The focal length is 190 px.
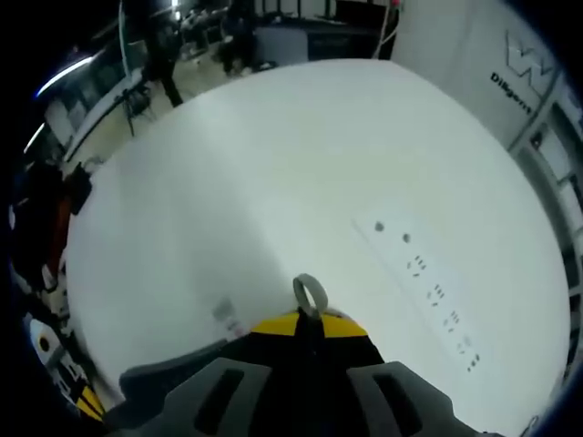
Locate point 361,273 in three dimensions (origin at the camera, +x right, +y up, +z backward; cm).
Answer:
(5.6, -4.5, -17.8)

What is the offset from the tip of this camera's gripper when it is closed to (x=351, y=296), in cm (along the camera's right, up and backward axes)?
(3.3, -1.0, -4.2)

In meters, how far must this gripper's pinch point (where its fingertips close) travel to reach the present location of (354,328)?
0.041

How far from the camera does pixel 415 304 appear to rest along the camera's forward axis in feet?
0.532

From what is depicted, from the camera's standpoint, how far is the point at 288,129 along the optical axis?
26.3cm

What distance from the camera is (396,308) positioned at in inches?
6.39

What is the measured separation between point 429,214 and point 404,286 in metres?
0.100

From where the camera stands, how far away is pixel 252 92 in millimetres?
322

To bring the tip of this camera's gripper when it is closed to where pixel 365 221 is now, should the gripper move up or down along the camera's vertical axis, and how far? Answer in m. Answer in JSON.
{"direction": "up", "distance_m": 0.061}

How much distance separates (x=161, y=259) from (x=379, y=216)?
0.258 meters

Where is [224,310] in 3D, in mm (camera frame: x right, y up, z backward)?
(-76, -81, -163)

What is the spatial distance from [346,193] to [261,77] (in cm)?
38.4

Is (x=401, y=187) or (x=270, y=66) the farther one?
(x=270, y=66)

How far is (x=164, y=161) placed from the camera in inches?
9.67

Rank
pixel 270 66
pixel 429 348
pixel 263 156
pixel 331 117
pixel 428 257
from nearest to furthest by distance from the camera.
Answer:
pixel 429 348 → pixel 428 257 → pixel 263 156 → pixel 331 117 → pixel 270 66

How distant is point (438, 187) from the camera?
0.223 m

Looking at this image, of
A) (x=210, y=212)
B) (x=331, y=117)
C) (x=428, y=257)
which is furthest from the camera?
(x=331, y=117)

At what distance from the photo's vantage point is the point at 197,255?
0.185 metres

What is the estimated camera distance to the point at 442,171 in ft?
0.775

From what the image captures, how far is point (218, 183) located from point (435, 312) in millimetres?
297

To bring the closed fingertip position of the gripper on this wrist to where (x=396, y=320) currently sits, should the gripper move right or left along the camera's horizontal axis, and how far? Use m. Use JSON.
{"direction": "right", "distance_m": 0.080}

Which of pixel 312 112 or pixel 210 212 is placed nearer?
pixel 210 212

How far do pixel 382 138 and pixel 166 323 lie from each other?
1.243 ft

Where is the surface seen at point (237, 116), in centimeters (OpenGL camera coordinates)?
(-11.5, 19.2, -28.3)

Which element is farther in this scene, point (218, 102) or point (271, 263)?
point (218, 102)

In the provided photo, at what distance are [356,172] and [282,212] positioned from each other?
0.105m

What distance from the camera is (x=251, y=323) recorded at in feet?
0.520
